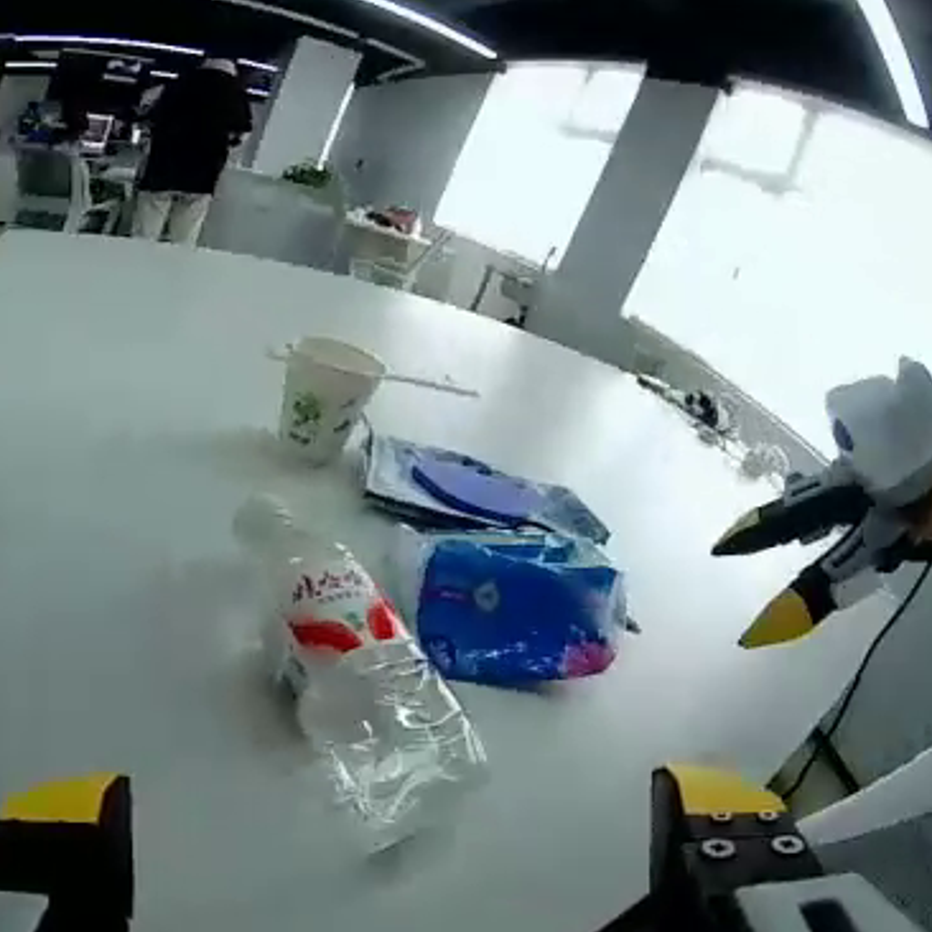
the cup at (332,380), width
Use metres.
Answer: 0.062 m.
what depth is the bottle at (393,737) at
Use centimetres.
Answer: 19.5 cm.
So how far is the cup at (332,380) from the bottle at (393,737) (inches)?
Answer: 10.0 in.
